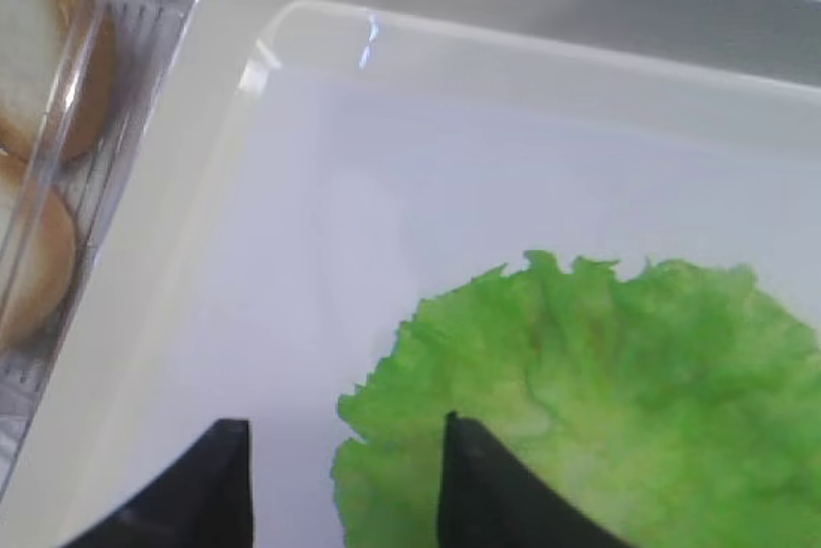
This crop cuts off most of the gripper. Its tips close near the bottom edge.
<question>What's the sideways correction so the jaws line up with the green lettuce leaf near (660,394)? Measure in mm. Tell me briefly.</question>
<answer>69 mm to the right, more or less.</answer>
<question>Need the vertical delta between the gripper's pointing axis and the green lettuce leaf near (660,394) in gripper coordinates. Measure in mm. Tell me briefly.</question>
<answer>You need 1 mm up.</answer>
